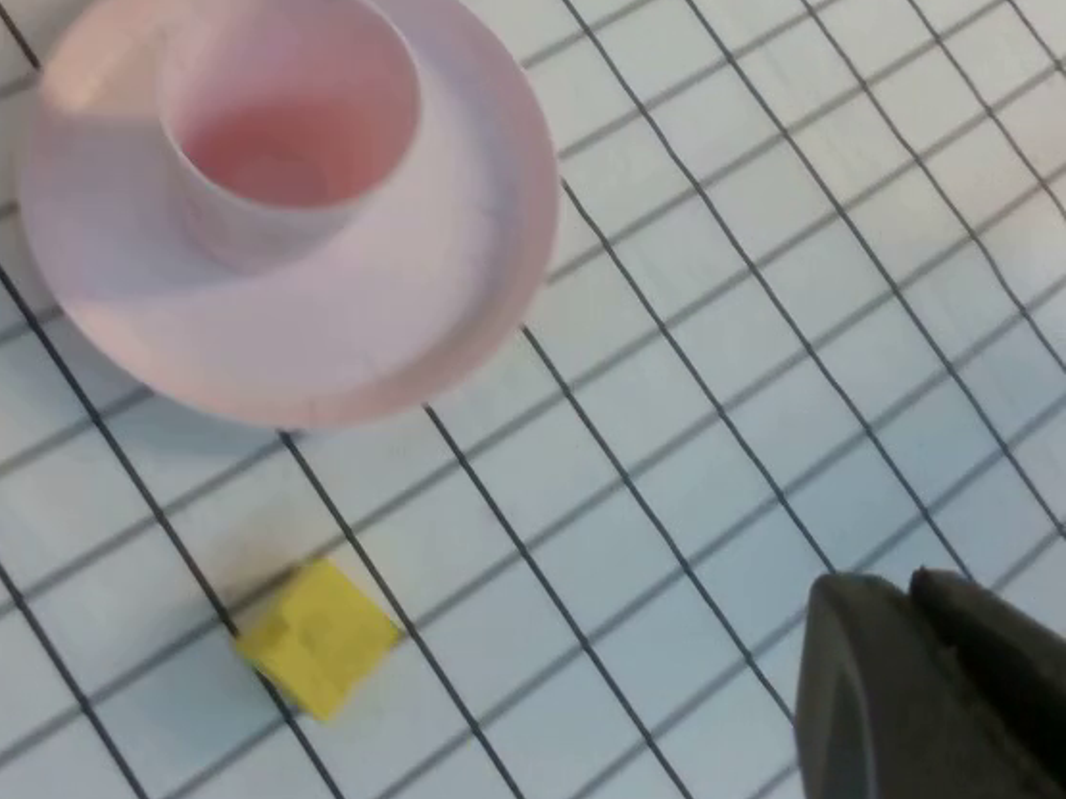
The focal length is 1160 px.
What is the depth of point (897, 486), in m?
0.455
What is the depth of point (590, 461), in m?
0.422
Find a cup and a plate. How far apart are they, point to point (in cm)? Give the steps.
Cup: at (289, 121), depth ≈ 40.5 cm
Plate: at (435, 302), depth ≈ 42.0 cm
Gap across the image ≈ 7.9 cm
Depth gap = 42.0 − 40.5 = 1.5 cm
Total distance = √(gap across the image² + depth gap²) = √(7.9² + 1.5²) = 8.0 cm
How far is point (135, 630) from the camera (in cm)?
36.3
